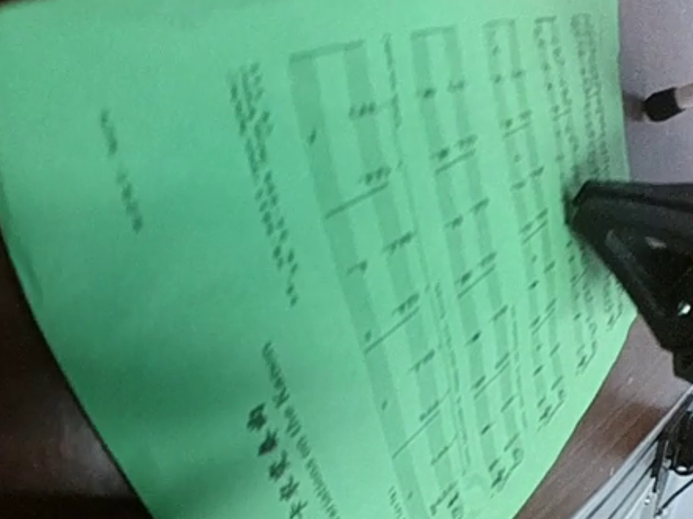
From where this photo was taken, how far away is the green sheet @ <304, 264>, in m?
~0.11 m.
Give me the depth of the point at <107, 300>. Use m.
~0.08 m.
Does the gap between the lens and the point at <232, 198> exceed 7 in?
No.
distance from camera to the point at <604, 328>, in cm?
~26 cm.
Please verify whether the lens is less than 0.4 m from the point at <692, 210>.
Yes.
